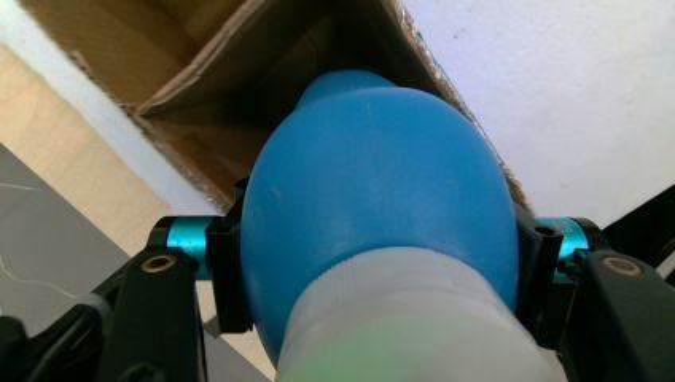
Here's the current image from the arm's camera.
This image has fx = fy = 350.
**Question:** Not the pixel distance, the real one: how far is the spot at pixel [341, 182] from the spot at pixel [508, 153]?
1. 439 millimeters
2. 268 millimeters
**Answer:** 2

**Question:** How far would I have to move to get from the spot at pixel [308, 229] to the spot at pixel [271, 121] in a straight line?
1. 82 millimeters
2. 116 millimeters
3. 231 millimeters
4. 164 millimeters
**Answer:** 3

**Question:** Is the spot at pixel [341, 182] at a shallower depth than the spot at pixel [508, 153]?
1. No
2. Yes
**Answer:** 2

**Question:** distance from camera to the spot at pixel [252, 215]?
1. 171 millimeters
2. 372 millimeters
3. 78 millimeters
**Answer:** 3

